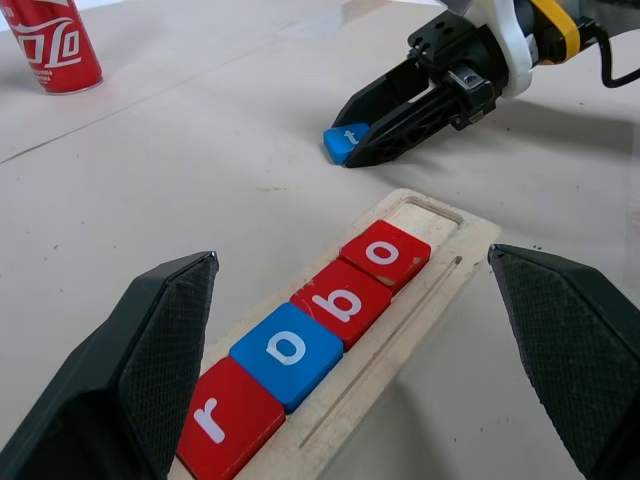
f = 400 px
Grasp planning: width of the blue block seen at column 287, row 352?
I'd say 1.2 inches.
Tell me the distance from the viewpoint to the blue block seen at column 287, row 352.
About 5.5 inches.
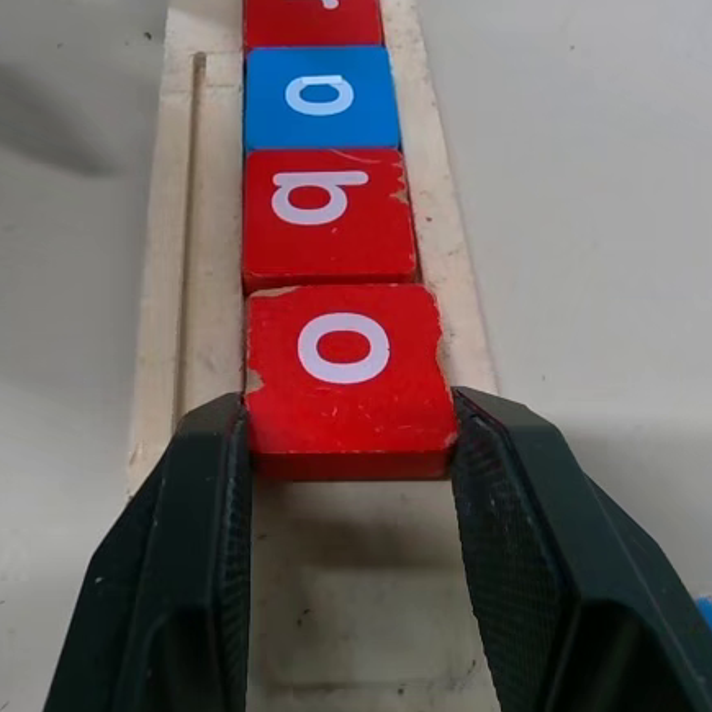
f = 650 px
Grasp planning: width of the red block seen at column 349, row 401?
I'd say 1.1 inches.
Tell me the distance from the viewpoint to the red block seen at column 349, row 401.
About 3.7 inches.
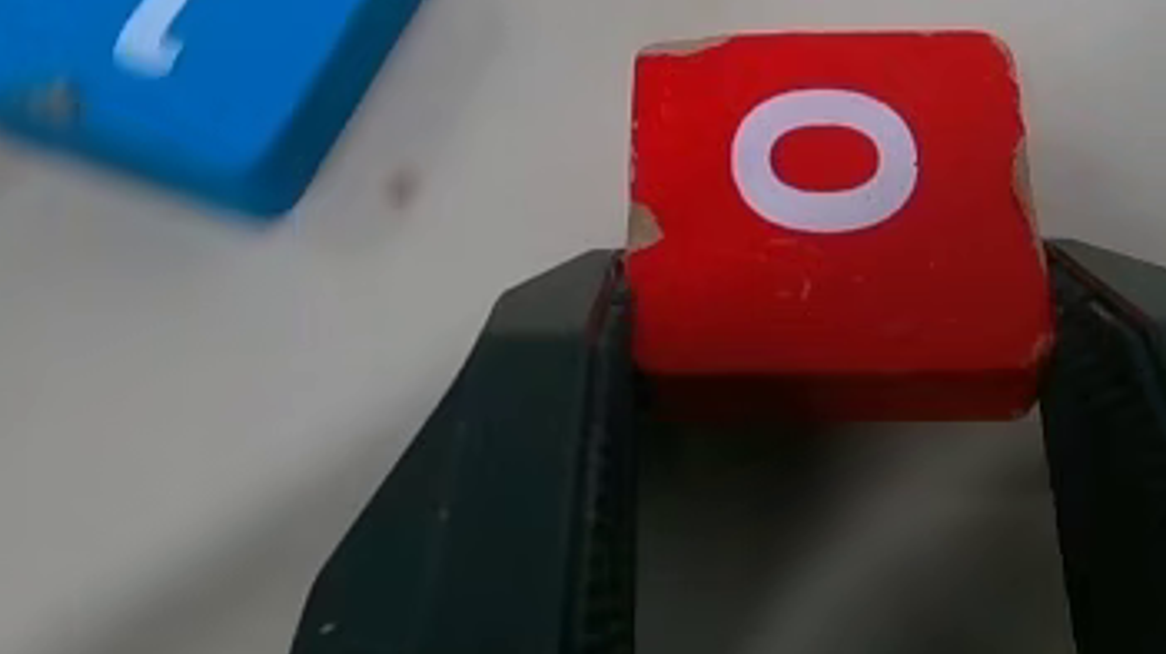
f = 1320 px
Tell me the distance from the viewpoint to the red block seen at column 832, row 220.
About 3.6 inches.
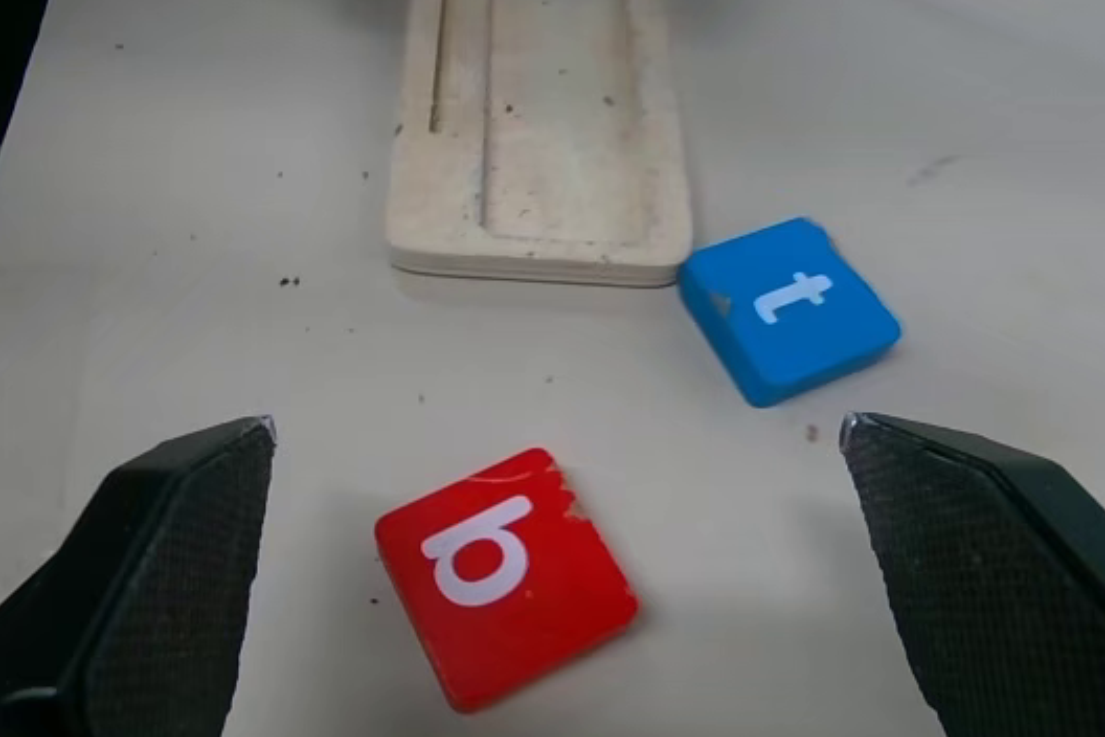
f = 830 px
Tell me the distance from the viewpoint to the red block seen at column 513, row 587.
About 4.7 inches.
